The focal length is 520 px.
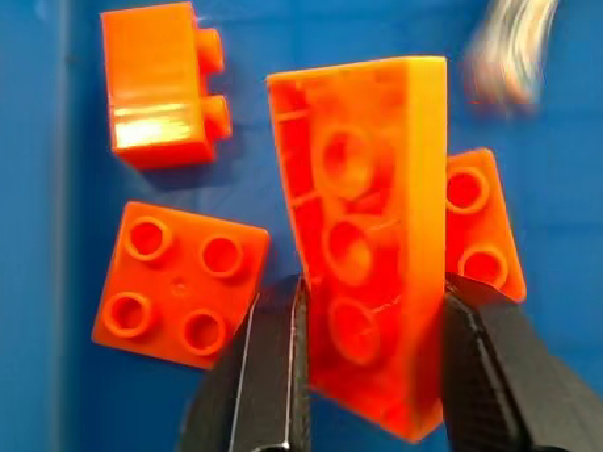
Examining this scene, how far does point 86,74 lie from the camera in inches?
4.85

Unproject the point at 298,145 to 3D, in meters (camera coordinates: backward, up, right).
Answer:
(-0.093, 0.014, 0.000)

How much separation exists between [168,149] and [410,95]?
2.17 inches

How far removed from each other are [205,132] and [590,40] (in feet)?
0.321

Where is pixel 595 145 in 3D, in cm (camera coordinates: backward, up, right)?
(-12.6, 1.9, 7.1)

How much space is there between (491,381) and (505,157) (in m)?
0.072

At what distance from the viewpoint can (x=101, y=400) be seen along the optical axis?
4.29 inches

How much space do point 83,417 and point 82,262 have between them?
0.034 metres

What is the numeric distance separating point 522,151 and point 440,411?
0.220 feet

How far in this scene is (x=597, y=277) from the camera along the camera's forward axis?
0.121m

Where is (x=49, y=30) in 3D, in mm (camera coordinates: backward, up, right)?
(-123, 46, -60)

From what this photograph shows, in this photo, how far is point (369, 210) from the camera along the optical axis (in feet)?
0.281

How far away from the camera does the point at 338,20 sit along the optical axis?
13.1 cm

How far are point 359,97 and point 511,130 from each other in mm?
56

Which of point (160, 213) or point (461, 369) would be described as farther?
point (160, 213)

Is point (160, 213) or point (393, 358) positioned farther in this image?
point (160, 213)

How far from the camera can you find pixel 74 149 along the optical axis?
0.120 metres

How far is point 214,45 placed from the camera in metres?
0.121

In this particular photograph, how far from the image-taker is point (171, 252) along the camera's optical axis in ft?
0.350

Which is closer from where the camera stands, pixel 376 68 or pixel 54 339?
pixel 376 68

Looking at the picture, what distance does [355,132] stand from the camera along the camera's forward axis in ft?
0.283
